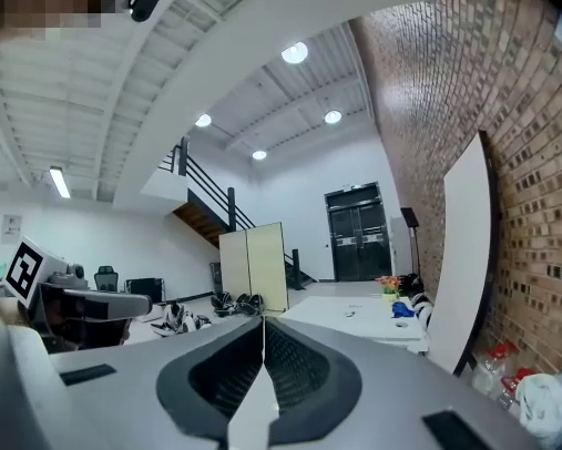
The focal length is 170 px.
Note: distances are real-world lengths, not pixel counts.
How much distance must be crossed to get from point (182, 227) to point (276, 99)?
5.115 metres

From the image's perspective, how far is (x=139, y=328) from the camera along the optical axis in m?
1.887

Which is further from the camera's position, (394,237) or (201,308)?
(394,237)

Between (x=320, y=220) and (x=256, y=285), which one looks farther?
(x=320, y=220)

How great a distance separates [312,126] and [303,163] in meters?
1.577

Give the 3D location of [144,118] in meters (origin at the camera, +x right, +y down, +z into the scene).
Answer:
(-1.367, -1.140, 1.238)

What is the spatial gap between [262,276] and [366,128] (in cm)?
641.9

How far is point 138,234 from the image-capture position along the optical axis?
3.334 m

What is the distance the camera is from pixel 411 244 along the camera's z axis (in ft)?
12.365

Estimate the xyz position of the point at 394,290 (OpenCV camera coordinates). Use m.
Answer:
(0.750, 0.418, 0.946)

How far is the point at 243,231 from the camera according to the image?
3724 mm

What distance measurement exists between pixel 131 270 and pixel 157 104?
3.835 metres

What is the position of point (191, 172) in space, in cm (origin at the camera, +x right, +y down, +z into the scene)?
(-259.8, -158.3, 438.9)

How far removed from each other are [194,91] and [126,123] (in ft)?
3.045

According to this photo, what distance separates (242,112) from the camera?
5.160 meters

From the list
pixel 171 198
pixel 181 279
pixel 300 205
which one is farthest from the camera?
pixel 300 205

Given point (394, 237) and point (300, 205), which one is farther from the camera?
point (300, 205)

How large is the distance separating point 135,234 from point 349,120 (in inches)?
318.66

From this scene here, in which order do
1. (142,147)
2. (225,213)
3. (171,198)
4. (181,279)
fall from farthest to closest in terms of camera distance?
(225,213) → (181,279) → (171,198) → (142,147)

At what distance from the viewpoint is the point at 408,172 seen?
303.1 centimetres

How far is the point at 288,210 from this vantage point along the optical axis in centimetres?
687.4

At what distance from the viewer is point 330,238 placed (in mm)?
6000

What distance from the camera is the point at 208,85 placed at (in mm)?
1057
